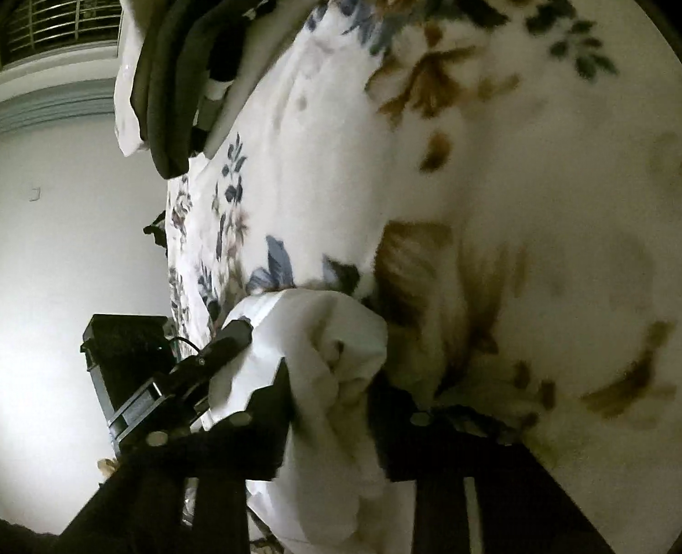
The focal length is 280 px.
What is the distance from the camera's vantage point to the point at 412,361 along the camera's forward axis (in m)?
0.12

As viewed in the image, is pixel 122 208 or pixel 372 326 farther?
pixel 122 208

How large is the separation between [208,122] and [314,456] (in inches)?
14.01

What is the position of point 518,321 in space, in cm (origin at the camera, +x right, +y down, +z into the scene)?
(6.1, 1.4, 8.1)

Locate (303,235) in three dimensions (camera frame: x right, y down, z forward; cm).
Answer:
(-2.3, -2.5, 17.1)

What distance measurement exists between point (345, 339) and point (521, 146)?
10.0cm

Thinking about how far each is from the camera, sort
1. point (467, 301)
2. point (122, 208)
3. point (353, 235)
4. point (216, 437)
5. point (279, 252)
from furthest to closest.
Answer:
1. point (122, 208)
2. point (279, 252)
3. point (353, 235)
4. point (467, 301)
5. point (216, 437)

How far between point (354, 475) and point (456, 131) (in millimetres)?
139

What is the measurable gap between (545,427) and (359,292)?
0.343 feet

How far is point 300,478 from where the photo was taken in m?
0.08

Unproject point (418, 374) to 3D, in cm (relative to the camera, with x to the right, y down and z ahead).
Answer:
(3.4, 4.1, 11.2)

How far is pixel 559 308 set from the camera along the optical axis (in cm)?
7.0

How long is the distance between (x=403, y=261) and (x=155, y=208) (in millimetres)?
2060

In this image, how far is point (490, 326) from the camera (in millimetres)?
90

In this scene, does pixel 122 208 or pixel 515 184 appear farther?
pixel 122 208

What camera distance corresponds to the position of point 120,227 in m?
1.49

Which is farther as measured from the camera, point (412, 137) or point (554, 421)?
point (412, 137)

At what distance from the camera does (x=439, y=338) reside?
0.345ft

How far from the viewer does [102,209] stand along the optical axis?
1.39 m

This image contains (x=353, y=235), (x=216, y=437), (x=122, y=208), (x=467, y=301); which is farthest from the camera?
(x=122, y=208)

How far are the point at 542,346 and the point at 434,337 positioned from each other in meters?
0.04

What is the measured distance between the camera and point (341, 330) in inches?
4.52

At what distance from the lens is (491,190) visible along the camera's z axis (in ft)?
0.28
